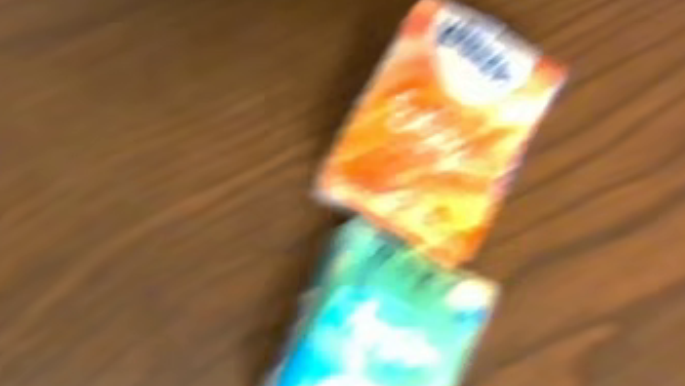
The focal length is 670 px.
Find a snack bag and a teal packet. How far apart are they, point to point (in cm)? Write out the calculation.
Snack bag: pixel (462, 87), depth ~ 20.9 cm
Teal packet: pixel (394, 315), depth ~ 20.9 cm
Difference across the image ~ 7.5 cm
Depth difference = 20.9 - 20.9 = 0.0 cm
Total distance = sqrt(difference across the image**2 + depth difference**2) = sqrt(7.5**2 + 0.0**2) = 7.5 cm
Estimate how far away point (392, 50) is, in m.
0.211
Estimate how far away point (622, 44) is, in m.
0.243
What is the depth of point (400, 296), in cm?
20.9
